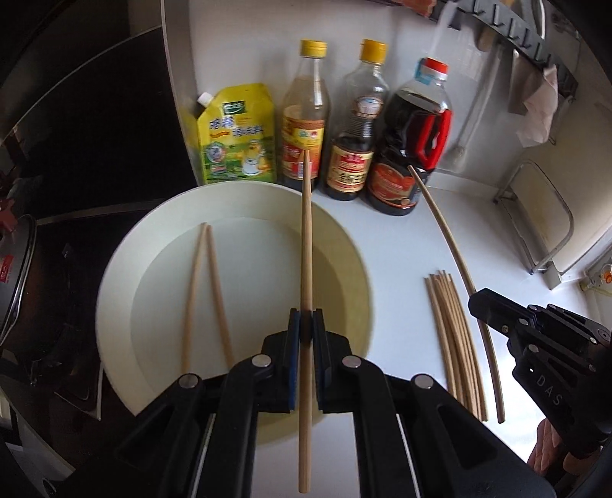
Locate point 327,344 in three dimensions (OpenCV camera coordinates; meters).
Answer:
(0.009, 0.035, 0.088)

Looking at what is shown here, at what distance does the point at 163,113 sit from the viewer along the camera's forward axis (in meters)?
0.227

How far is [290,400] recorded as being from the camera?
0.065 m

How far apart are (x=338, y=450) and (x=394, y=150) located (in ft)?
1.268

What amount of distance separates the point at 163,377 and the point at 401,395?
9.42 inches

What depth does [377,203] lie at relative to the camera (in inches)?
14.54

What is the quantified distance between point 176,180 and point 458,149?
20.43 inches

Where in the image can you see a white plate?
(115,291)

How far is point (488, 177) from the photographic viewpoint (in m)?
0.405

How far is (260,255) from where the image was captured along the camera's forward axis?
28.6cm

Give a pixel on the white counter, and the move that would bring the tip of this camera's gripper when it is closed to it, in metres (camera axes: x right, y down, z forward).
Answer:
(402, 245), offset (0.151, -0.051, 0.213)

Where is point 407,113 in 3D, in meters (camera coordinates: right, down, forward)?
(0.131, -0.183, 0.239)

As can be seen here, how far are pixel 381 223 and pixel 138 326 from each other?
0.381m

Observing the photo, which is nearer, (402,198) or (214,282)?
(214,282)

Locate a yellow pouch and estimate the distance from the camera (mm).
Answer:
(235, 138), 334 mm

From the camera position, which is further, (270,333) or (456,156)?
(456,156)

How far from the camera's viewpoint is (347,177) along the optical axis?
0.340 m

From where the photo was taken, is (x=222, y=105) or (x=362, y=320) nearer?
(x=362, y=320)

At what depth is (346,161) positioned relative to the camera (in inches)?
12.47

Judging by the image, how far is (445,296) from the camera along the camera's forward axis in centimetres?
28.9
